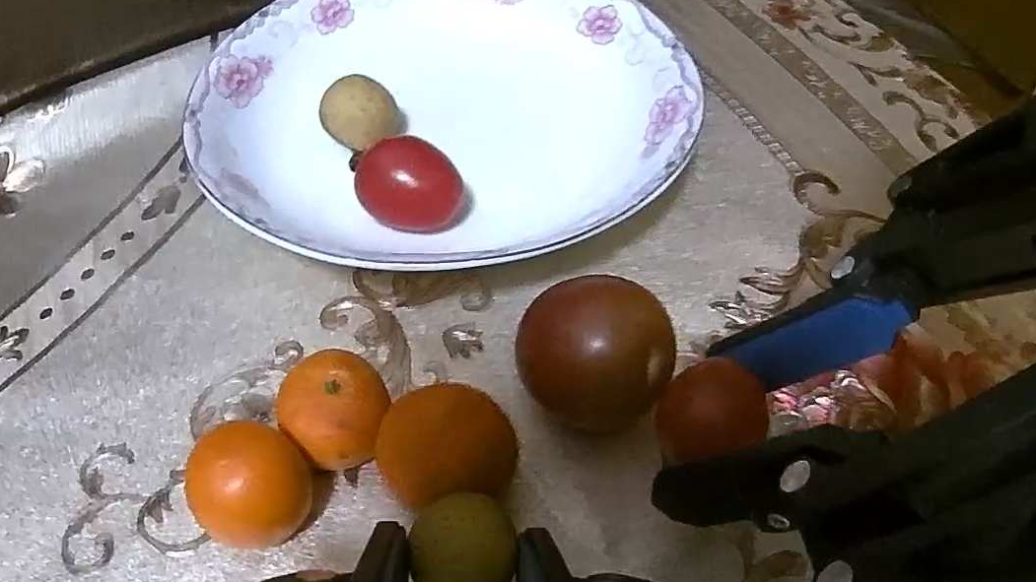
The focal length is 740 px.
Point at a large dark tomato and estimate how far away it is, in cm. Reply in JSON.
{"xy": [594, 352], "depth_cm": 17.4}
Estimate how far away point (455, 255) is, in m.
0.194
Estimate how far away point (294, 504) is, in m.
0.170
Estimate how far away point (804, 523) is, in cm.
11.8
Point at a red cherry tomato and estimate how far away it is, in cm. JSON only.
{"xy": [409, 182], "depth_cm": 21.3}
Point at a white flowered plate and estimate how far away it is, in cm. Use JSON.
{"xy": [555, 15], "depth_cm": 27.6}
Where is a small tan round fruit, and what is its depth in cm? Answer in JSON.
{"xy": [360, 110], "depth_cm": 23.5}
